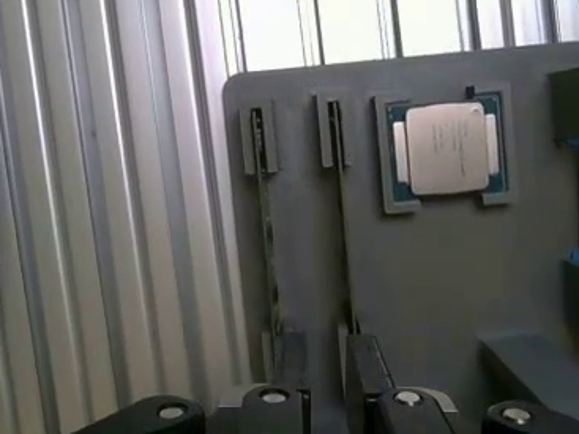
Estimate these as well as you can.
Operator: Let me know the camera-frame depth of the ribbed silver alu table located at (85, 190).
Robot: ~12.5 in
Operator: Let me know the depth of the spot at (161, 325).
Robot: ~12.7 in
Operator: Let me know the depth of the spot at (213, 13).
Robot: ~12.1 in
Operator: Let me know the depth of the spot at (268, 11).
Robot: ~12.1 in
